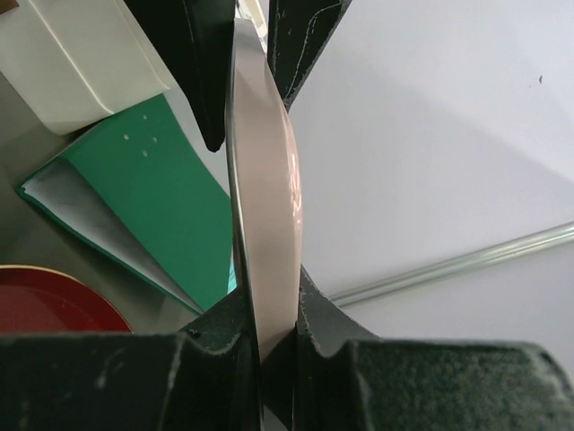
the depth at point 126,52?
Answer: 0.374 meters
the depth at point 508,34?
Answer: 0.572 meters
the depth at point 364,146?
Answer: 0.676 meters
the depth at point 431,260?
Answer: 0.827 meters
